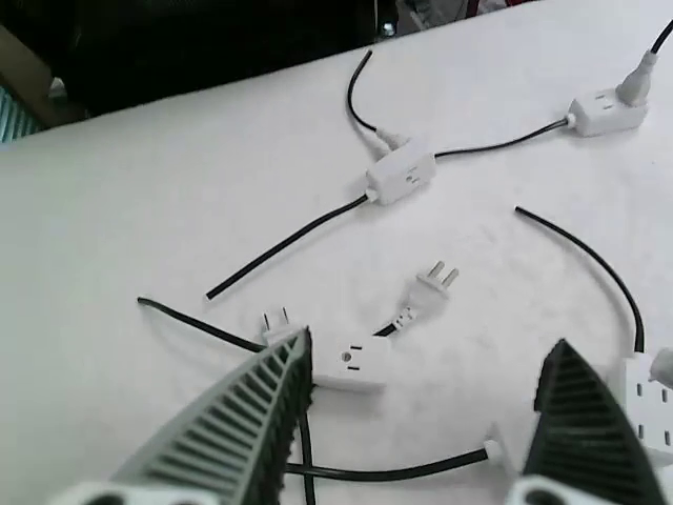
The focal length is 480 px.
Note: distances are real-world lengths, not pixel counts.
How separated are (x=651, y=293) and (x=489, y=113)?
0.155 metres

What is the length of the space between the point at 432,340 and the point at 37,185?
11.81 inches

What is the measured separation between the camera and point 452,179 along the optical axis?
1.044ft

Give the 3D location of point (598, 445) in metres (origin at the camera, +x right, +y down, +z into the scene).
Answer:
(0.050, 0.036, 0.088)

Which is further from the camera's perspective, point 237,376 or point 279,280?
point 279,280

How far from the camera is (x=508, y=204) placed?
12.01 inches

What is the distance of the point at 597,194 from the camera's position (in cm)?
30.3

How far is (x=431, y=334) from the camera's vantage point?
0.890 ft

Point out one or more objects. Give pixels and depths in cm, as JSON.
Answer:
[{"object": "loose plug", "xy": [436, 281], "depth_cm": 28.3}, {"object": "small white socket", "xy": [353, 363], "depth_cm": 25.2}]

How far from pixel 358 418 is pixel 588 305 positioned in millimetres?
144

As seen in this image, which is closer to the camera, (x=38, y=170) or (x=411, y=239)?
(x=411, y=239)

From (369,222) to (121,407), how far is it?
0.182 metres

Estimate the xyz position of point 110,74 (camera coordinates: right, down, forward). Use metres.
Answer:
(-0.190, -0.153, 0.426)

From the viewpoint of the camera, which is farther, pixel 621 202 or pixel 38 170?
pixel 38 170

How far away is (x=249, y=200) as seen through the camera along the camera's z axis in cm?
32.6

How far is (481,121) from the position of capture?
1.110 feet

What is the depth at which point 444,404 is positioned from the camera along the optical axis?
0.253m

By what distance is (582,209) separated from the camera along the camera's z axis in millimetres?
298
